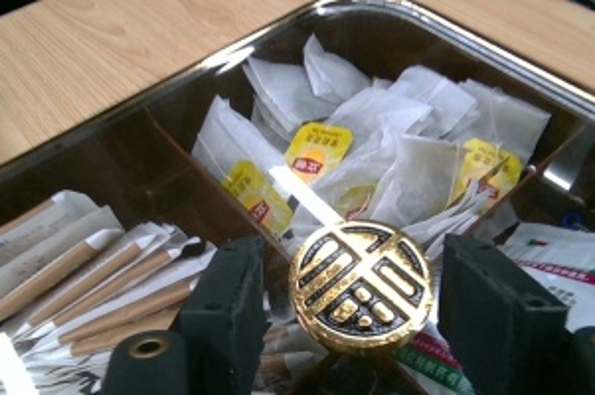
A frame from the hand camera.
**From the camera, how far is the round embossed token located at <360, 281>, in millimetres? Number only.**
92

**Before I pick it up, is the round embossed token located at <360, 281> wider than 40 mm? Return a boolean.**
False

